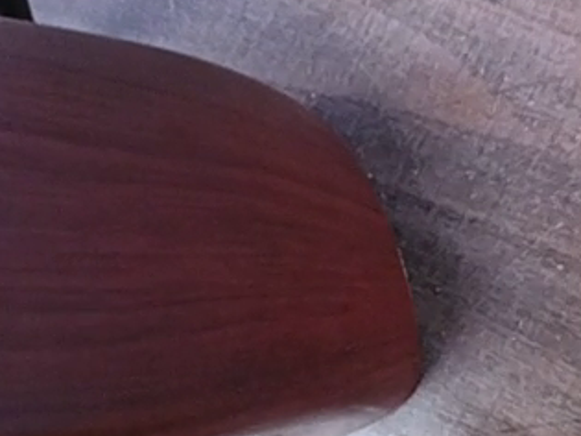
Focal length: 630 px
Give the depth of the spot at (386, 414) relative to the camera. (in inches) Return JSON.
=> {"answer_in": 6}
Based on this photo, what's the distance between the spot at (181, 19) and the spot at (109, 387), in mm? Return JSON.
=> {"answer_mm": 152}
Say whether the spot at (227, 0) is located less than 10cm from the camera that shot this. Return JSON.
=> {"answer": false}
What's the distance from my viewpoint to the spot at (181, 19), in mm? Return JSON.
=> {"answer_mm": 202}
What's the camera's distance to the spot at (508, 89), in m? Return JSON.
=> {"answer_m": 0.15}
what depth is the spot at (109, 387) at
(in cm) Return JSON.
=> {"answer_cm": 8}
